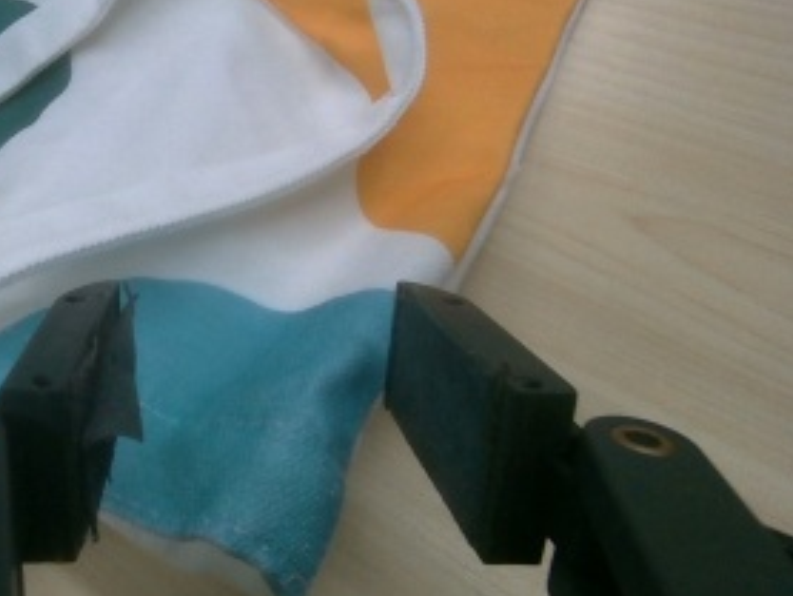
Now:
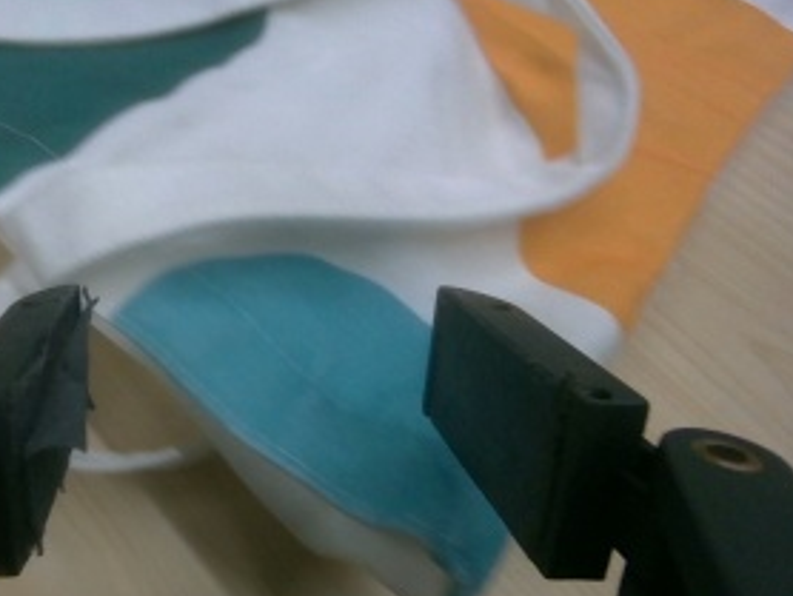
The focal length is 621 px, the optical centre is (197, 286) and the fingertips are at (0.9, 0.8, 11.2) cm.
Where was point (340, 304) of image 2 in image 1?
[171, 316]
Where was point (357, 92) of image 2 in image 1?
[161, 105]
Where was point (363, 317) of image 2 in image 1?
[197, 323]
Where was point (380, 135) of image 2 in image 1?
[189, 138]
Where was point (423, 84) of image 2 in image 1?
[222, 75]
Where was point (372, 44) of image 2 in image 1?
[169, 54]
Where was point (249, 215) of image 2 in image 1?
[34, 262]
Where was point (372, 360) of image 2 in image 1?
[200, 364]
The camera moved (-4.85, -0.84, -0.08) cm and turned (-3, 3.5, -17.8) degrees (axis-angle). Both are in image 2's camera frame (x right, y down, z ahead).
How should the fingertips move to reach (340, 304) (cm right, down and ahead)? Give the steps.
In image 1: (171, 316)
Lens distortion: small
Corrected for the turn = (171, 316) rotated by (3, -3.5, 17.8) degrees = (131, 269)
Disparity in x = 131 - 340 = -209 px
Pixels from centre = 131 - 197 = -66 px
Depth = (focal length * move right - pixels from centre * move ahead) / disparity = (621 * (-4.85) - (-66) * (-0.08)) / (-209) = (-3011.85 - 5.28) / (-209) = -3017.13 / (-209) = 14.4 cm
Right of the camera = (x - centre x) * depth / focal length = (340 - 197) * 14.4 / 621 = 3.3 cm
Down from the camera = (y - centre y) * depth / focal length = (304 - 286) * 14.4 / 621 = 0.4 cm
Offset = (right, down, depth) - fingertips = (3.3, 0.4, 14.4) - (0.9, 0.8, 11.2) = (2.4, -0.4, 3.2) cm
Between the fingers? no
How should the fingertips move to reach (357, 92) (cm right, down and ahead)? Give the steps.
In image 1: (161, 105)
Lens distortion: small
Corrected for the turn = (161, 105) rotated by (3, -3.5, 17.8) degrees = (186, 61)
Disparity in x = 186 - 357 = -171 px
Pixels from centre = 186 - 197 = -11 px
Depth = (focal length * move right - pixels from centre * move ahead) / disparity = (621 * (-4.85) - (-11) * (-0.08)) / (-171) = (-3011.85 - 0.88) / (-171) = -3012.73 / (-171) = 17.6 cm
Right of the camera = (x - centre x) * depth / focal length = (357 - 197) * 17.6 / 621 = 4.5 cm
Down from the camera = (y - centre y) * depth / focal length = (92 - 286) * 17.6 / 621 = -5.5 cm
Offset = (right, down, depth) - fingertips = (4.5, -5.5, 17.6) - (0.9, 0.8, 11.2) = (3.6, -6.3, 6.4) cm
Between the fingers? no
